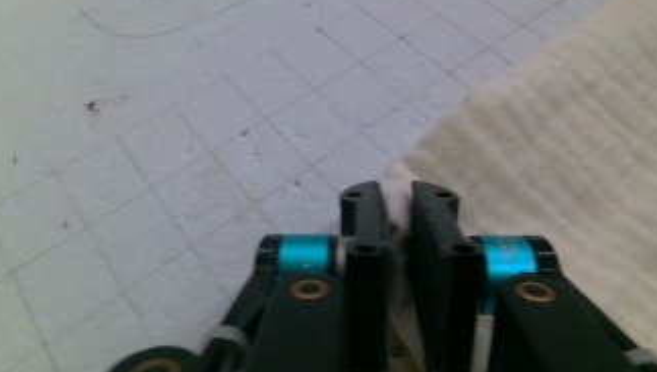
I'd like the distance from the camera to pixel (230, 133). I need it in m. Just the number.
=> 0.138
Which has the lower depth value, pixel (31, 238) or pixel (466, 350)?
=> pixel (466, 350)
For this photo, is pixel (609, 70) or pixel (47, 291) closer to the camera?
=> pixel (47, 291)
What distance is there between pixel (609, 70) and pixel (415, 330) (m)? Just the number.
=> 0.109
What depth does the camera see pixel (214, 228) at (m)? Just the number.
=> 0.120
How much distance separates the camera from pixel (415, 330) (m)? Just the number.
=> 0.085
